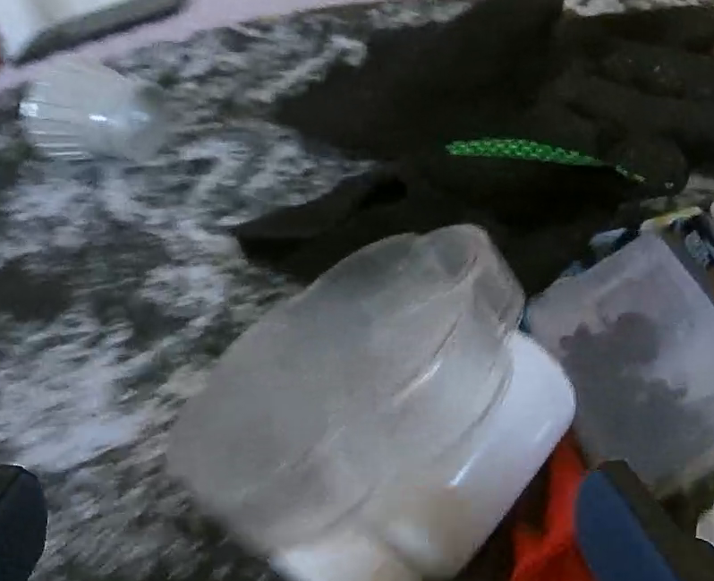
A string stretched from pixel column 195, row 553 to pixel column 225, row 219 would measure 0.14 m.
In this image, the depth of pixel column 195, row 553 is roughly 0.16 m.
From where the picture was taken, pixel column 130, row 255 is about 0.24 m away.
Between pixel column 55, row 563 and pixel column 225, row 219, the one more in the foreground is pixel column 55, row 563.
The camera sees pixel column 617, row 76 at a depth of 0.21 m.
Between pixel column 630, row 157 and pixel column 55, row 563, the distance is 0.24 m.
For pixel column 630, row 157 versus pixel column 135, row 534, the deeper object is pixel column 630, row 157.
